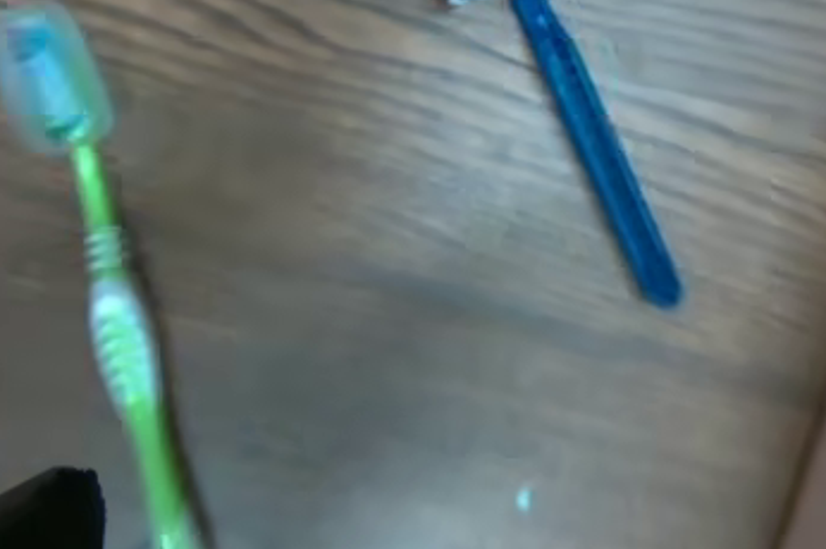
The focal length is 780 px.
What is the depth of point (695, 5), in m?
0.223
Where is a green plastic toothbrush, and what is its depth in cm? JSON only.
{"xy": [32, 36], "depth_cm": 18.5}
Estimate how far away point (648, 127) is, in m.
0.227
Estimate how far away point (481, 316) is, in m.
0.230
